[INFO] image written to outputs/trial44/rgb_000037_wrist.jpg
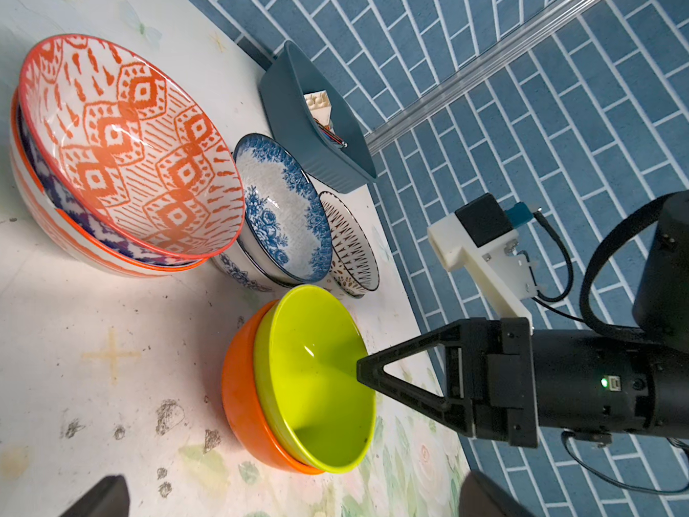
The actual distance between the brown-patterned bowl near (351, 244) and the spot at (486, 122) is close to 53cm.
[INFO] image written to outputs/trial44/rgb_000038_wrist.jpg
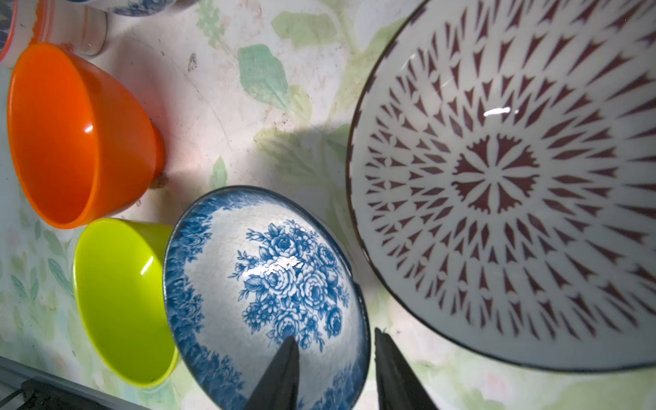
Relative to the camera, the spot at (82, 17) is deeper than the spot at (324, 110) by 4cm.
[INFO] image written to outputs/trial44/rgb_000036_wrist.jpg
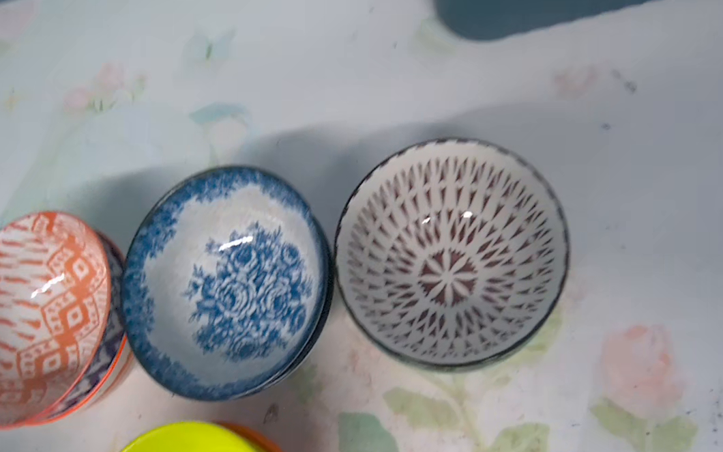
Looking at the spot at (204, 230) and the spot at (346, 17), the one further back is the spot at (346, 17).
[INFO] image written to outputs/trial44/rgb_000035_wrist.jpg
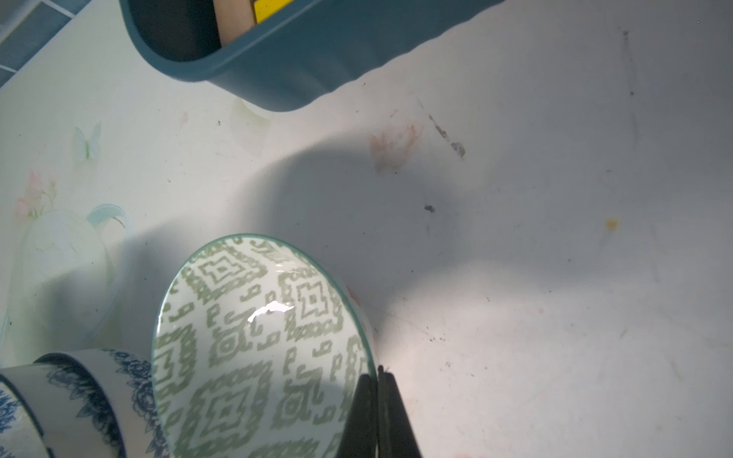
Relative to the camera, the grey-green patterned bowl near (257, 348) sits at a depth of 13cm.
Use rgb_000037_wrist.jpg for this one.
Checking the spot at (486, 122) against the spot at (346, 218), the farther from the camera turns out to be the spot at (486, 122).
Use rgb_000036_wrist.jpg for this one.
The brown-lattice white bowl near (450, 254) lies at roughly 28cm from the camera.
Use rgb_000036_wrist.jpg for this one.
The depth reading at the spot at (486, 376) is 27cm.
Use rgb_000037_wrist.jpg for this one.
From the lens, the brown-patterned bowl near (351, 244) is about 42cm away.
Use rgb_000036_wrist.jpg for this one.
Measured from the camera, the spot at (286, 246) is 28cm away.
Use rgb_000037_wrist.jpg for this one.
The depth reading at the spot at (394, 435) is 45cm.
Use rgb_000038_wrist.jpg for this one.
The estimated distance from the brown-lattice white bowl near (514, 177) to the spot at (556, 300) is 5cm.
